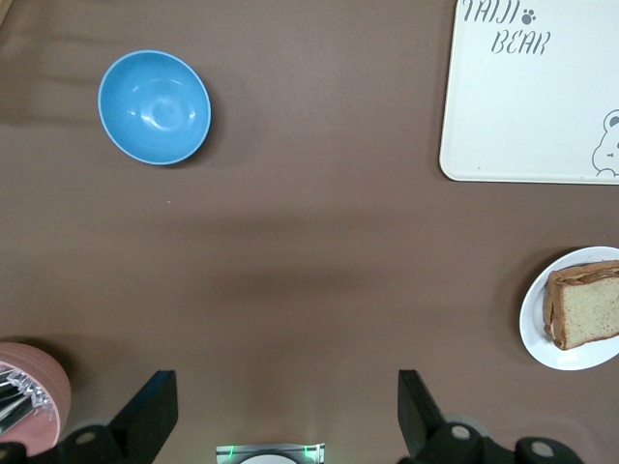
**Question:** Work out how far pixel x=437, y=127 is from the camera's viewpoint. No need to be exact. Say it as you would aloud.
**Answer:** fifty-four centimetres

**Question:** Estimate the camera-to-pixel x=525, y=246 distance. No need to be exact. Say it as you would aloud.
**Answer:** sixty centimetres

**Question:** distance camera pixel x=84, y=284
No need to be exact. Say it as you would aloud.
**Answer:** fifty-six centimetres

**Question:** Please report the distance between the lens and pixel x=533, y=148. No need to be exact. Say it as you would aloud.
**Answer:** fifty-six centimetres

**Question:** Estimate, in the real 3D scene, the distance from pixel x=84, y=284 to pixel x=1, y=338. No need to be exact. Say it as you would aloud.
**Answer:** sixteen centimetres

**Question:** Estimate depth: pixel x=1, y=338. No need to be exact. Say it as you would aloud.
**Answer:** fifty-seven centimetres

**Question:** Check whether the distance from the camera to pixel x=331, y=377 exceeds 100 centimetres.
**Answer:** nope

